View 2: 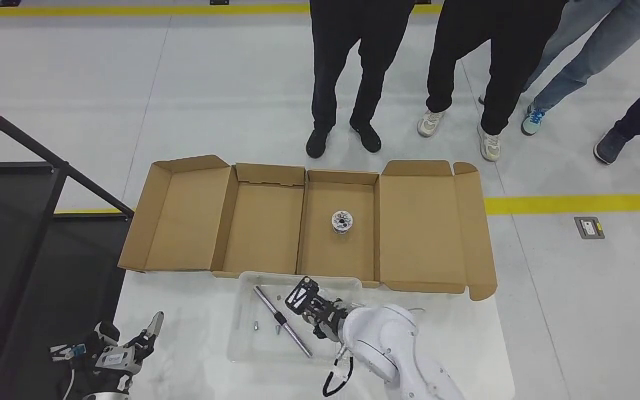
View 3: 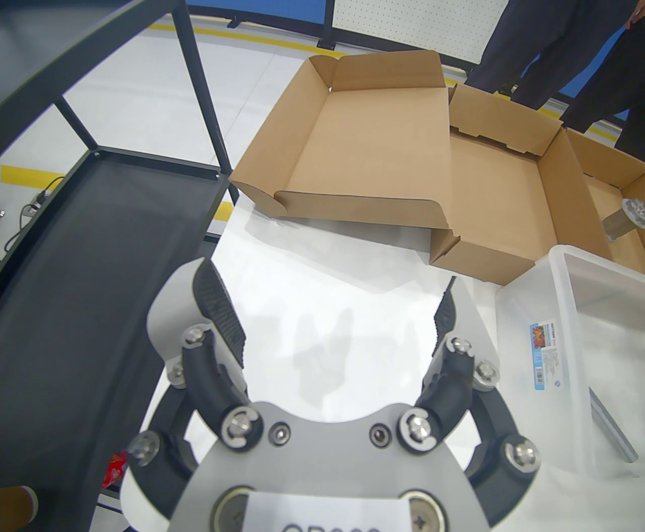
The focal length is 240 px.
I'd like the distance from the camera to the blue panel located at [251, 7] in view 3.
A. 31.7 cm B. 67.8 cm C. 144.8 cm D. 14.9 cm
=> C. 144.8 cm
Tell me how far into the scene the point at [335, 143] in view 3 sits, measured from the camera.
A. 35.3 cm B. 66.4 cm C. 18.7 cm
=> A. 35.3 cm
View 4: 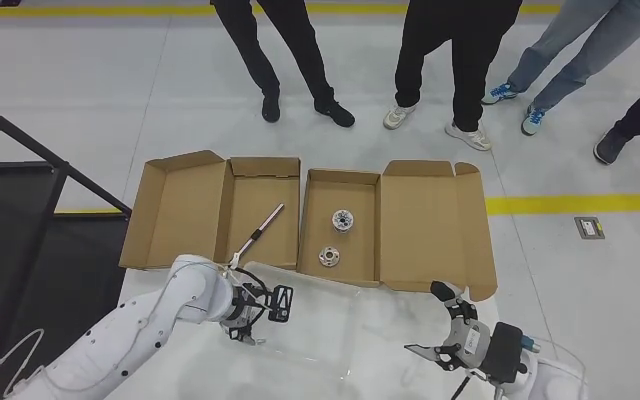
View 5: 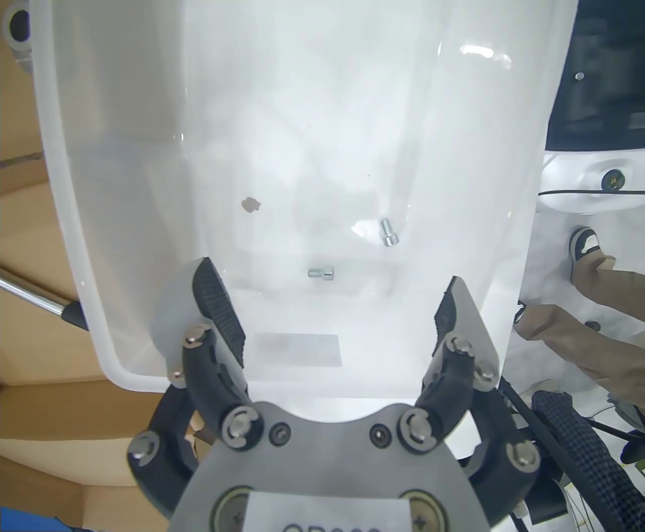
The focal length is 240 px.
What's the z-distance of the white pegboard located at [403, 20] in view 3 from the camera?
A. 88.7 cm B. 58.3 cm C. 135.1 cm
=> C. 135.1 cm
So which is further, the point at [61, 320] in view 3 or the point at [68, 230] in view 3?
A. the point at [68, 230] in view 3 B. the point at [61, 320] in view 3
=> A. the point at [68, 230] in view 3
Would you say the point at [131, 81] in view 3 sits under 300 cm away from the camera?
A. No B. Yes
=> B. Yes
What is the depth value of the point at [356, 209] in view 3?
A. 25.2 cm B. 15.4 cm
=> A. 25.2 cm
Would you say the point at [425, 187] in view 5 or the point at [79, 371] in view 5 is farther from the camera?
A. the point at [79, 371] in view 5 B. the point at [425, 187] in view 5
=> A. the point at [79, 371] in view 5
